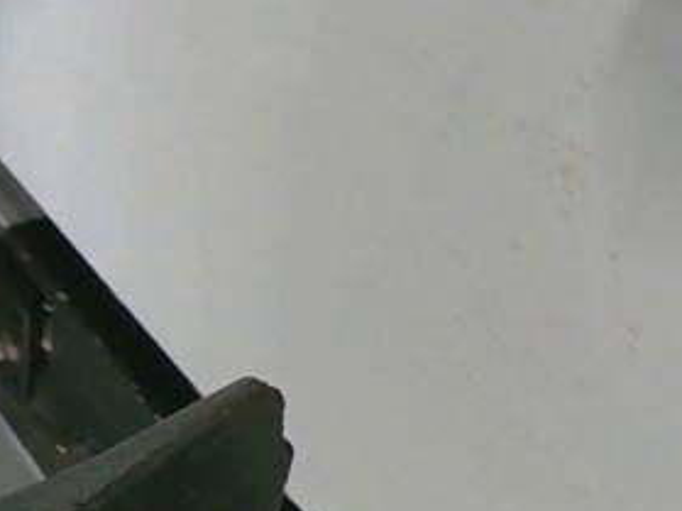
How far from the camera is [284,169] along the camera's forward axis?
1.109 ft

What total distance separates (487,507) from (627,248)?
102mm

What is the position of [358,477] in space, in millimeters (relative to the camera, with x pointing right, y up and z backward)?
(7, -73, -350)

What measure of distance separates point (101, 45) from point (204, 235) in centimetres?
8.1

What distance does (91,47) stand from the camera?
413mm

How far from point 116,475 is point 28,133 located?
38.9 cm

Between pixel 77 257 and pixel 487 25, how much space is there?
0.900 ft

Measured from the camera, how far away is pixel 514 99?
9.90 inches

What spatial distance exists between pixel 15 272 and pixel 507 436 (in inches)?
11.53

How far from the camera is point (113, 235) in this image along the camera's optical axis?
0.44 meters

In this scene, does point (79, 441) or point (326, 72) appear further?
point (79, 441)

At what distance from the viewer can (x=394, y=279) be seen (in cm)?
30.7

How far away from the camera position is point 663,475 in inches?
9.57

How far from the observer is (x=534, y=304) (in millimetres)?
264

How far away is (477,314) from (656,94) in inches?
3.44

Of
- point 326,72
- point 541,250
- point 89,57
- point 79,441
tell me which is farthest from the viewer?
point 79,441

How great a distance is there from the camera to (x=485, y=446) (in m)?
0.29

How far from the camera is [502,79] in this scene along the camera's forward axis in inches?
10.00

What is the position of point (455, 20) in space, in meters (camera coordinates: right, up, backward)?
(0.029, 0.058, -0.262)

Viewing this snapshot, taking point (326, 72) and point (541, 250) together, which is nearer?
point (541, 250)

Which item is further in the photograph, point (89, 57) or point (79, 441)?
point (79, 441)

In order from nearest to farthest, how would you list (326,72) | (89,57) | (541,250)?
(541,250), (326,72), (89,57)

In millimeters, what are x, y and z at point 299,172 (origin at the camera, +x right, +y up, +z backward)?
(-11, 25, -333)
